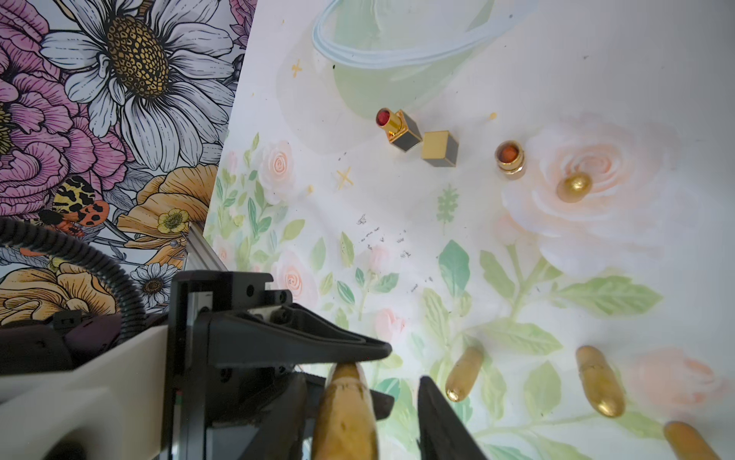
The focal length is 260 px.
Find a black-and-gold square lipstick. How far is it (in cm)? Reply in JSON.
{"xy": [396, 123], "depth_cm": 24.4}
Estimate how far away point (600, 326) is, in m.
0.201
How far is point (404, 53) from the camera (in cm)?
28.7
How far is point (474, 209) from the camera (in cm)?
25.2
